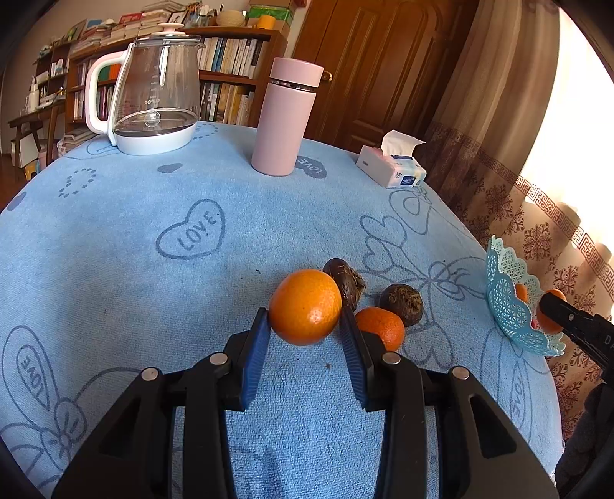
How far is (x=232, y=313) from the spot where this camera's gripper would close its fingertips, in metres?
0.052

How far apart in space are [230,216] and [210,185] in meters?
0.060

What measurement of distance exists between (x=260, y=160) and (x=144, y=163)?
0.161 metres

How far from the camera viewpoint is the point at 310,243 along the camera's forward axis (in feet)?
0.735

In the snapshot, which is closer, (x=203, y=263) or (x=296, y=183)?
(x=203, y=263)

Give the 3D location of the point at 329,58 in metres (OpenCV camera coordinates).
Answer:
(0.127, -0.989, 0.889)

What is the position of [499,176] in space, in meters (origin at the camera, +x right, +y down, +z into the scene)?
(0.788, -0.310, 0.670)

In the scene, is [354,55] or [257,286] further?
[354,55]

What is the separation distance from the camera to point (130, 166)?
227 mm

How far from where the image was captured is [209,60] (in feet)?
2.584

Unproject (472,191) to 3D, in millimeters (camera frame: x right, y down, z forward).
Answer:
(707, -258, 782)

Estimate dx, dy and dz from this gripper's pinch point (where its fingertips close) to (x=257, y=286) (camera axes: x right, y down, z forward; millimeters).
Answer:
(-35, -10, 42)

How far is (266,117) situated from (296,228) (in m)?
0.154

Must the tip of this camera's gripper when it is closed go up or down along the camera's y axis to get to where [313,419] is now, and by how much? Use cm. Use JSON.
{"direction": "down", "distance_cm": 6.1}

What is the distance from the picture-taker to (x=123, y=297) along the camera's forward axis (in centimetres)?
12.5

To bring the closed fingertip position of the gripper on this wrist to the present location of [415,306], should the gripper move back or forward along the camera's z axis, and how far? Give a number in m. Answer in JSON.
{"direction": "forward", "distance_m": 0.044}

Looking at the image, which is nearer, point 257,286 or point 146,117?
point 257,286

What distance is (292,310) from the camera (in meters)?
0.105

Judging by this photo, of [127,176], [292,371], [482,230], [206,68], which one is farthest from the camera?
[206,68]

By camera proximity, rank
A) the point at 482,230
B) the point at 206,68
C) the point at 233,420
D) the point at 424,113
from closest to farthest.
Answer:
the point at 233,420, the point at 482,230, the point at 206,68, the point at 424,113

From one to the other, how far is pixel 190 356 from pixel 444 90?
1.426 meters

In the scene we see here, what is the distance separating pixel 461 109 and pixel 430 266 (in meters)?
0.897

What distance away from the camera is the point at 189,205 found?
0.690ft

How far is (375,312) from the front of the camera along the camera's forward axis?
0.148 metres

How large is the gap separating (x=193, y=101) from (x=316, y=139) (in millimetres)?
1008

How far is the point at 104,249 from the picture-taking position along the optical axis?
14.1cm

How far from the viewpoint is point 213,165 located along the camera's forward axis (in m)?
0.280
